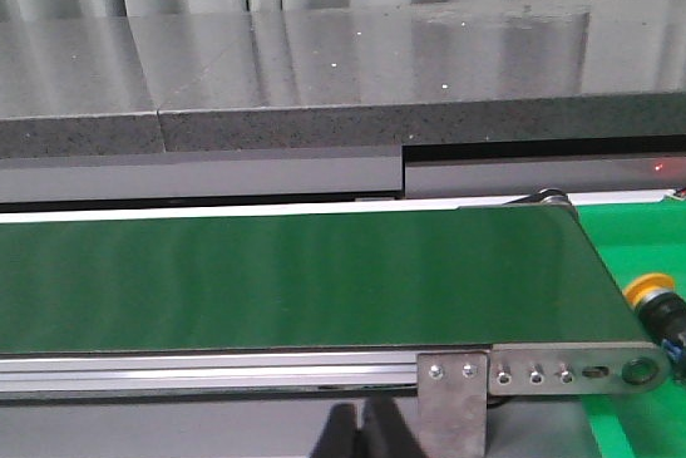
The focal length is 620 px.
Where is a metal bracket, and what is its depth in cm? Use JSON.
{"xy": [452, 380], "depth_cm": 29.5}
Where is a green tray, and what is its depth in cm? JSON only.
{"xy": [682, 456], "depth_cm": 31.2}
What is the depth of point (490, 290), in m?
0.329
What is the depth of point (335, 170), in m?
0.592
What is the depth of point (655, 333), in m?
0.375
